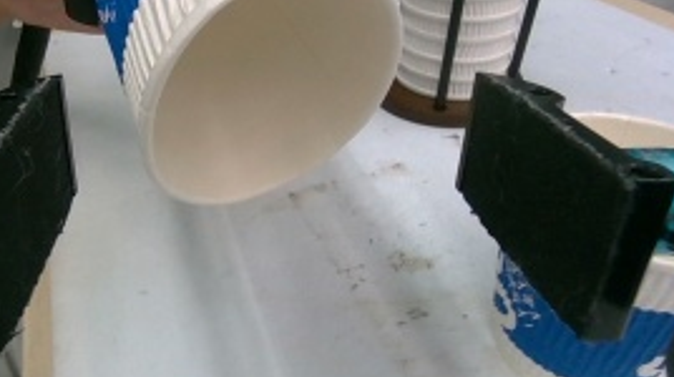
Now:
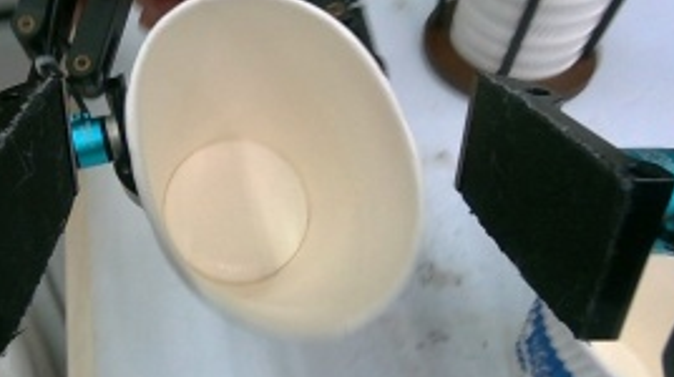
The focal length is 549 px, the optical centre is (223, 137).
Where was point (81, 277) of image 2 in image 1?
[40, 295]
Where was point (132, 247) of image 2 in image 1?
[95, 264]
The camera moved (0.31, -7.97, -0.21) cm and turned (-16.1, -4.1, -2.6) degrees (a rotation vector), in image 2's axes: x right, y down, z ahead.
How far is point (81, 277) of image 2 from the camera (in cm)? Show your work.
Match in image 1: (40, 295)
Lens distortion: small
Without the rotation = (40, 295) rotated by (16.1, 4.1, 2.6) degrees = (86, 128)
Shift in y = 128 - 277 = -149 px
Pixels from centre = 128 - 137 = -9 px
Depth = (focal length * move down - pixels from centre * move ahead) / shift = (549 * (-7.97) - (-9) * (-0.21)) / (-149) = (-4375.53 - 1.89) / (-149) = -4377.42 / (-149) = 29.4 cm
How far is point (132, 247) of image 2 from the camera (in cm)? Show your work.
Match in image 1: (95, 264)
Lens distortion: small
Without the rotation = (95, 264) rotated by (16.1, 4.1, 2.6) degrees = (137, 102)
Shift in y = 102 - 247 = -145 px
Pixels from centre = 102 - 137 = -35 px
Depth = (focal length * move down - pixels from centre * move ahead) / shift = (549 * (-7.97) - (-35) * (-0.21)) / (-145) = (-4375.53 - 7.35) / (-145) = -4382.88 / (-145) = 30.2 cm
